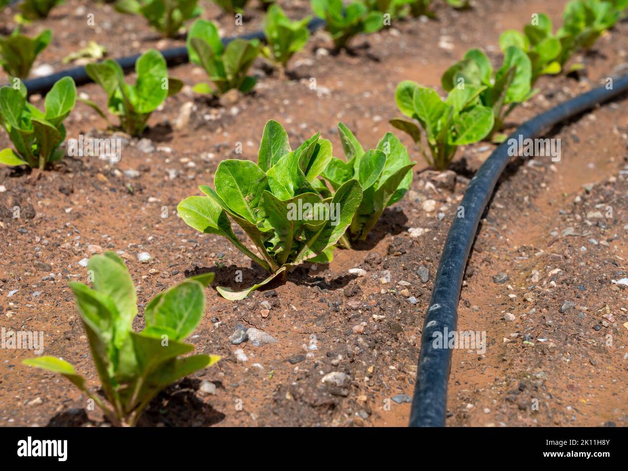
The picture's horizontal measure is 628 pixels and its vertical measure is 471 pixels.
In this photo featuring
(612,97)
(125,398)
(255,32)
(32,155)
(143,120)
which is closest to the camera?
(125,398)

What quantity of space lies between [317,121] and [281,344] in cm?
237

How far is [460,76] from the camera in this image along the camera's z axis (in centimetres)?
402

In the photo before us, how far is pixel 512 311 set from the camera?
2.77m

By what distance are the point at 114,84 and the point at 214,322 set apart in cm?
198

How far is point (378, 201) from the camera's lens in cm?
295

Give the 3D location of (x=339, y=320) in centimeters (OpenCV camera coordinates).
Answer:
(11, 36, 259)

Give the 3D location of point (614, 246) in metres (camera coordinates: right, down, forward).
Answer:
(1.54, 0.06, 3.14)

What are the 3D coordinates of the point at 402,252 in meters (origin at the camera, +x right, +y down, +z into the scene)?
(0.44, 0.08, 3.06)

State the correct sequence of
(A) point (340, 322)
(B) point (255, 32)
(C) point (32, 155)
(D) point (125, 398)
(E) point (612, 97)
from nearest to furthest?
(D) point (125, 398), (A) point (340, 322), (C) point (32, 155), (E) point (612, 97), (B) point (255, 32)

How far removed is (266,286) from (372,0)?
14.0ft

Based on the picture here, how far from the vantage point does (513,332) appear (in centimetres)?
262

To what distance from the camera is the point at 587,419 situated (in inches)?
85.3

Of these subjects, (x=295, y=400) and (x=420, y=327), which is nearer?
(x=295, y=400)

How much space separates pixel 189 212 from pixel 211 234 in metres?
0.64

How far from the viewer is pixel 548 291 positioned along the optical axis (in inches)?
111

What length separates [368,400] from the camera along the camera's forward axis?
227cm

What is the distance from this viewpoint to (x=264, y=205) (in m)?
2.48

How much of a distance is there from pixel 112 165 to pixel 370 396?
235cm

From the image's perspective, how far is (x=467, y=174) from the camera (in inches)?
153

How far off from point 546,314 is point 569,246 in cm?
62

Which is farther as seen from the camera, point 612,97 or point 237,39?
point 612,97
